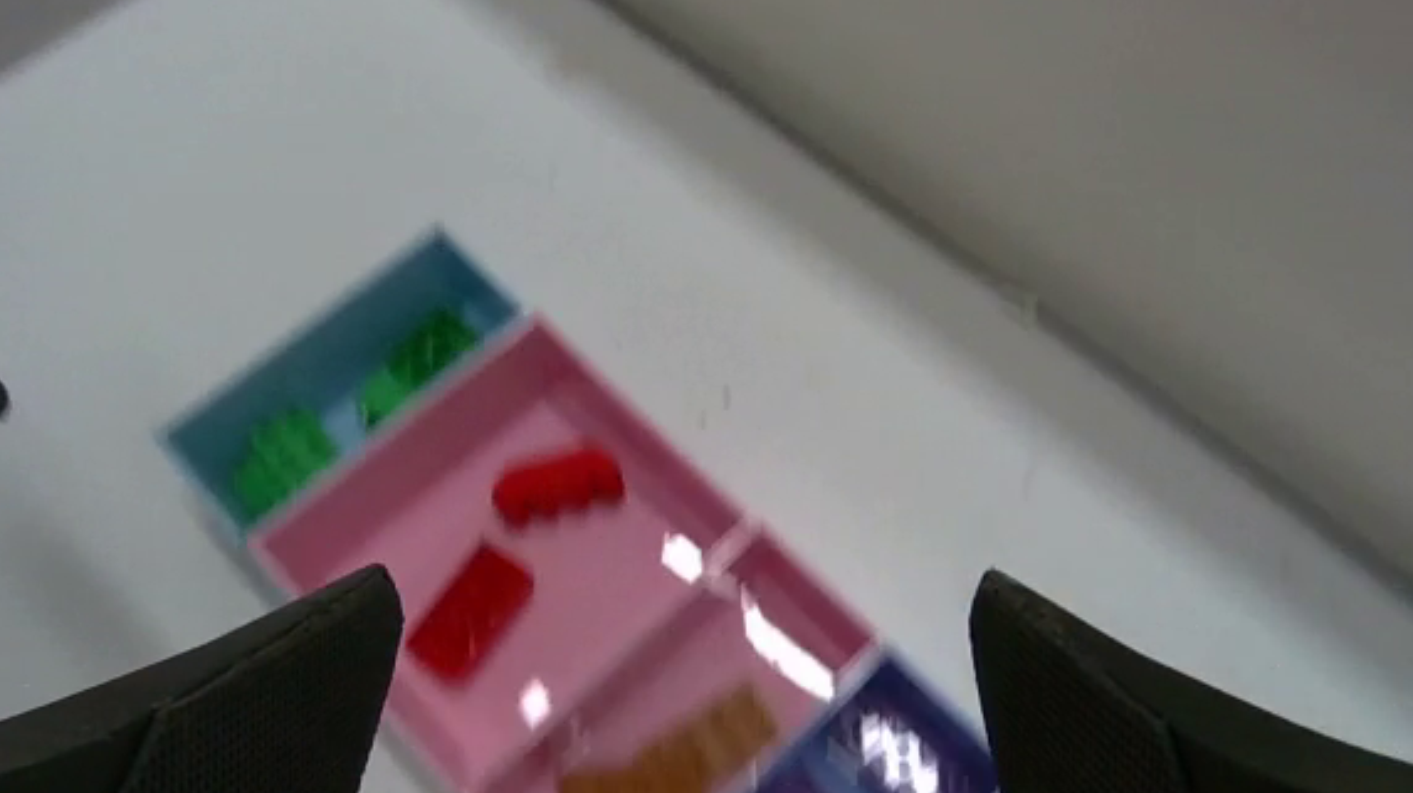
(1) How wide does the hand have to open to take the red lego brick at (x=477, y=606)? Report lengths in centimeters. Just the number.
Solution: 3
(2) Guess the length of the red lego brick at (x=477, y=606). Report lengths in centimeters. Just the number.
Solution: 6
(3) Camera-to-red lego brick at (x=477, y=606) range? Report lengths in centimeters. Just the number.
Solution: 46
